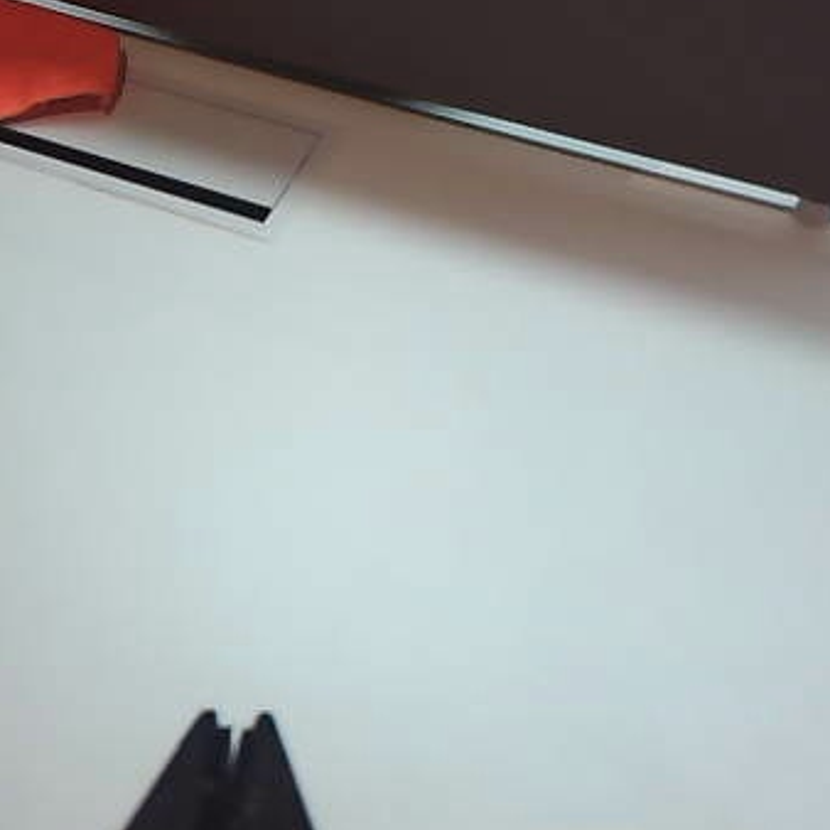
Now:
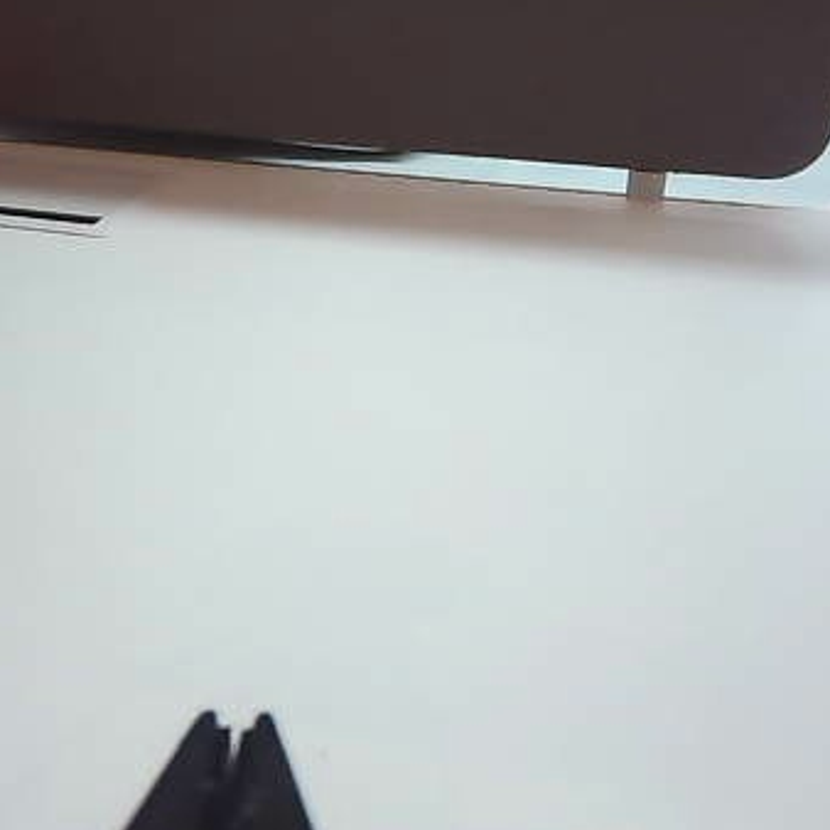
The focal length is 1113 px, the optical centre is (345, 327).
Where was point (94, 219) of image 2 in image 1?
[264, 212]
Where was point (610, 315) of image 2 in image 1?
[749, 431]
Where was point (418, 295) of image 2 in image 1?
[570, 378]
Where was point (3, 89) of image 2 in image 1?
[169, 10]
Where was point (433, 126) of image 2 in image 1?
[607, 124]
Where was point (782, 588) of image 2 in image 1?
out of view
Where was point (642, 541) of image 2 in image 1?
[733, 771]
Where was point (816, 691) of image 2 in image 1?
out of view
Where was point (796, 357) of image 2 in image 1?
out of view
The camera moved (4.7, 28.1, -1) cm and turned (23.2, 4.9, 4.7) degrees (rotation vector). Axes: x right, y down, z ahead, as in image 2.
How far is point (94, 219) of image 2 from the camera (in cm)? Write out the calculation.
In image 1: (264, 212)
Lens distortion: small
With the camera's turn undone = (264, 212) rotated by (-23.2, -4.9, -4.7) degrees = (170, 686)
Parallax in y = 686 - 219 = 467 px
Pixels from centre = 686 - 327 = 359 px
Depth = (focal length * move down - pixels from centre * move ahead) / parallax = (1113 * 28.1 - 359 * (-1)) / 467 = (31275.3 - (-359)) / 467 = 31634.3 / 467 = 67.7 cm
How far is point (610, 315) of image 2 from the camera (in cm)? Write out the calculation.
In image 1: (749, 431)
Lens distortion: small
With the camera's turn undone = (749, 431) rotated by (-23.2, -4.9, -4.7) degrees = (713, 886)
Parallax in y = 886 - 315 = 571 px
Pixels from centre = 886 - 327 = 559 px
Depth = (focal length * move down - pixels from centre * move ahead) / parallax = (1113 * 28.1 - 559 * (-1)) / 571 = (31275.3 - (-559)) / 571 = 31834.3 / 571 = 55.8 cm
